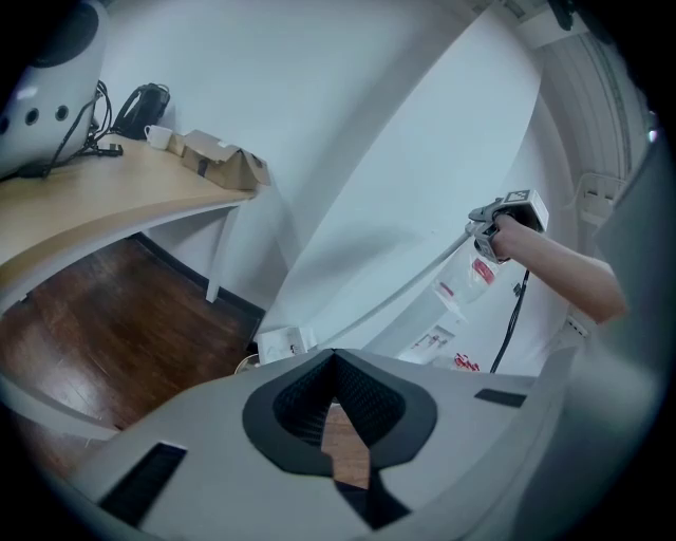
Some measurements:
the wall @ (424,170) further than 21 centimetres from cam
Return a boolean.
=> true
nearer the camera? point (268,187) or point (360,241)
=> point (360,241)
Please give distance of the wall @ (424,170) from point (268,187). Use centimetres.
=> 65.6 centimetres
Does point (242,300) lie farther from the camera than point (398,278)? Return a boolean.
=> true
Give an estimate of the distance between point (360,241) and point (242,300). Use centimetres.
=> 85.4 centimetres
Say the depth of point (447,165). Use centimetres.
=> 43.7 centimetres
What depth would a depth sensor at the camera report for point (306,131) (centimetres)?
=> 57.7 centimetres
